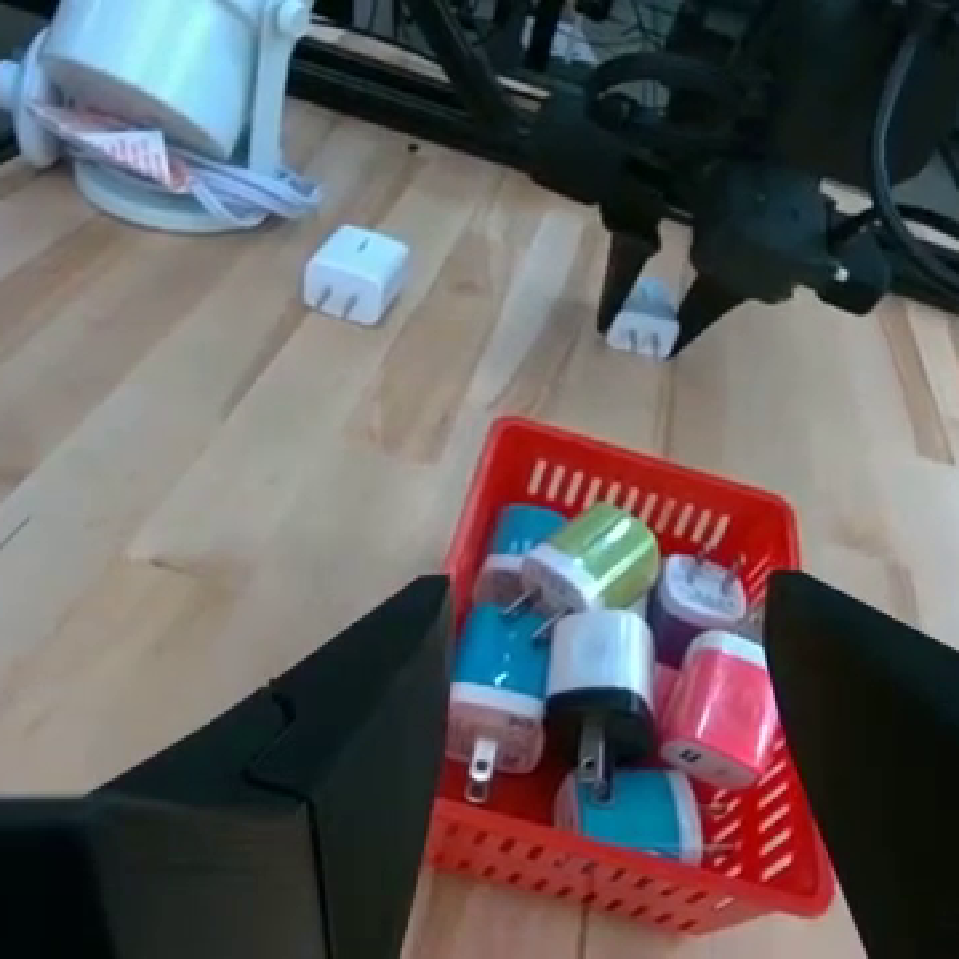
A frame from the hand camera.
[request] Which sits in front relative to the camera, the red tray or the pink-and-white power adapter near column 720, row 723? Reply in plain English.
[reply] The red tray and the pink-and-white power adapter near column 720, row 723 differ in depth, and the closer of them is the pink-and-white power adapter.
[request] Before I do anything, I need to know how wide the white plug near column 352, row 275 is. In cm, please. A rough figure will do. Reply in plain English.
[reply] The white plug near column 352, row 275 measures 4 cm across.
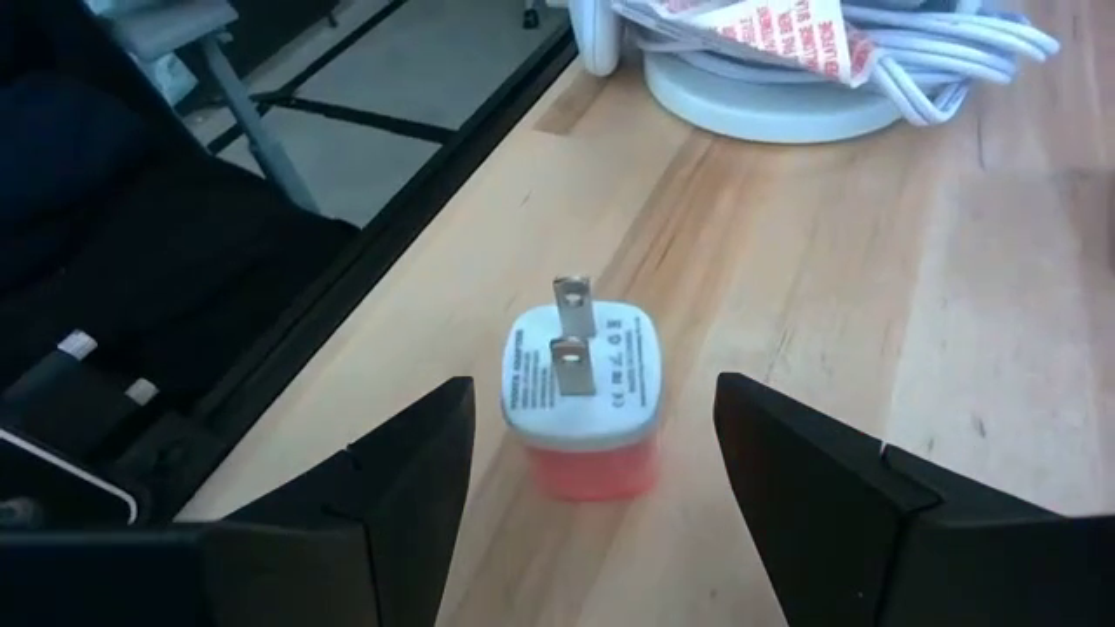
[request] Before I do anything, I need to know how wide the pink-and-white power adapter is. In cm, please. A rough figure will do. Reply in plain English.
[reply] The pink-and-white power adapter measures 3 cm across.
